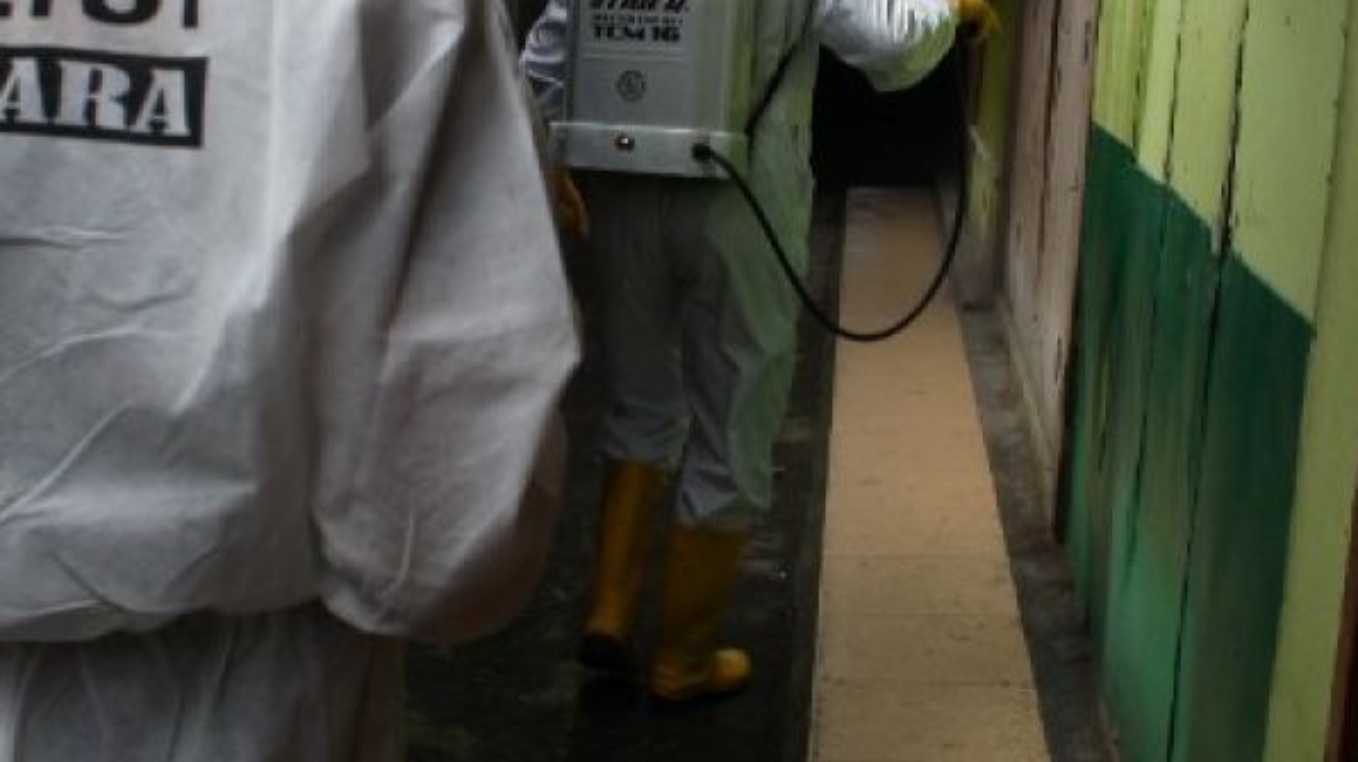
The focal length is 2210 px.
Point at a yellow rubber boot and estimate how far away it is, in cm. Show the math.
Position in the image: (619, 565)
Opposite edges: (603, 674), (633, 465)
Size in the image = sqrt((633 - 603)^2 + (674 - 465)^2) = 211 px
Actual size ≈ 38.2 cm
Distance = focal length * actual size / size in the image = 2210 * 38.2 / 211 = 400.1 cm
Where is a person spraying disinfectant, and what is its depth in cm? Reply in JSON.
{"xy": [710, 221], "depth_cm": 383.6}
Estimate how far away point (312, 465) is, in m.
1.95
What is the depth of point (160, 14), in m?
1.91
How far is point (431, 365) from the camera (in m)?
1.96
